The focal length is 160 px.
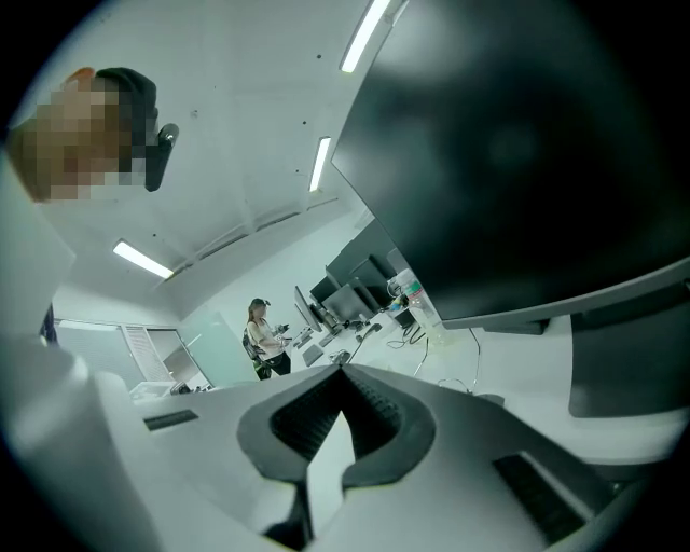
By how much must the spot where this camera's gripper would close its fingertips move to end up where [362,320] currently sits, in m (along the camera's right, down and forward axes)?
(0.113, 0.179, 0.834)

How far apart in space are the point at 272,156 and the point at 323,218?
2043 millimetres

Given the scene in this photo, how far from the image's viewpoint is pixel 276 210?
11.781 feet

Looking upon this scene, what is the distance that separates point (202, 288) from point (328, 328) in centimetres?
325.9

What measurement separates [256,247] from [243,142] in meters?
2.157

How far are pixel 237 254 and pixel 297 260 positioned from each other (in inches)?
52.98

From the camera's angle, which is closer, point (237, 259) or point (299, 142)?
point (299, 142)

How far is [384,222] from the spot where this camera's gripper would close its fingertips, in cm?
18.2

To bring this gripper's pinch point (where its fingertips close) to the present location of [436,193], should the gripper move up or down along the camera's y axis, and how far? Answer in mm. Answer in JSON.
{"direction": "up", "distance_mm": 140}

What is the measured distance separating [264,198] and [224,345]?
10.066ft

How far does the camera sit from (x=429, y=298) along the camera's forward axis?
21.6 cm

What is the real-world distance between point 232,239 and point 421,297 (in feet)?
13.595

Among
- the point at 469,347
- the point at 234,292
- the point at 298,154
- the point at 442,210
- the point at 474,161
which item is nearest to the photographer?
the point at 474,161

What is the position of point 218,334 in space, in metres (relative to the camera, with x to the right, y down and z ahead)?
(-2.468, 1.038, 2.625)

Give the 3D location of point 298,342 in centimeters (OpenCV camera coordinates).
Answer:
(-62.8, 81.8, 207.0)

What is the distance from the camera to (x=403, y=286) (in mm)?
348

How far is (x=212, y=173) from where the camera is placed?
5.740 ft

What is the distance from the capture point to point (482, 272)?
0.138 meters

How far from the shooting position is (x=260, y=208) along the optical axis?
10.357 ft

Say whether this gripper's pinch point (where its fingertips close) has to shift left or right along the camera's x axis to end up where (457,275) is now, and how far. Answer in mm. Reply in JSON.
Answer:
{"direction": "right", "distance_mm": 136}

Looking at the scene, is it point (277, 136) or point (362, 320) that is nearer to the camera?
point (362, 320)

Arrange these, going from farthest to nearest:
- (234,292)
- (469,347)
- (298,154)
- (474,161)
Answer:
(234,292), (298,154), (469,347), (474,161)

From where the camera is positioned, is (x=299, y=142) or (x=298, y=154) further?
(x=298, y=154)

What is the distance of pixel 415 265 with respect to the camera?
0.209m

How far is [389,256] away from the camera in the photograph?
0.485m

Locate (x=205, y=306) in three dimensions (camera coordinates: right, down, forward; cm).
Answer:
(-282.1, 50.9, 268.3)

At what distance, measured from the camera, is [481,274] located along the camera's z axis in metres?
0.140
